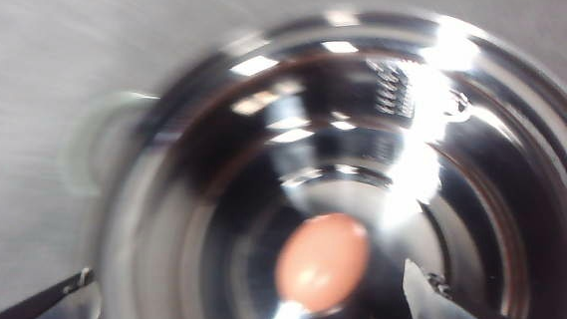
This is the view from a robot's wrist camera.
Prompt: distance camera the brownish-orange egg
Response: 235mm.

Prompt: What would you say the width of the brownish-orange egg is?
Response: 44mm.

